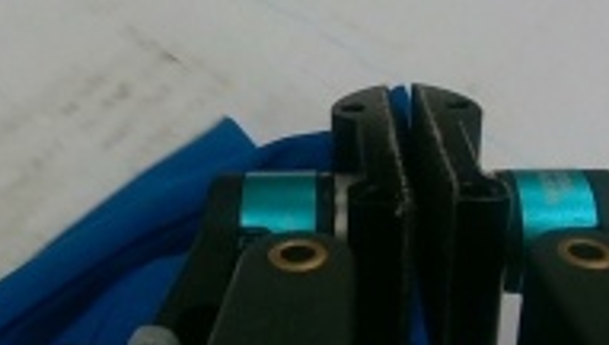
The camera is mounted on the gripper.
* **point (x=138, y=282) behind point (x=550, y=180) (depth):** 96 mm
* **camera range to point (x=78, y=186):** 209 mm
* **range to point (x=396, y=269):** 88 mm
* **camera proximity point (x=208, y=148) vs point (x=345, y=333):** point (x=345, y=333)
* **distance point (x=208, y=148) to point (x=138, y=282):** 47 mm
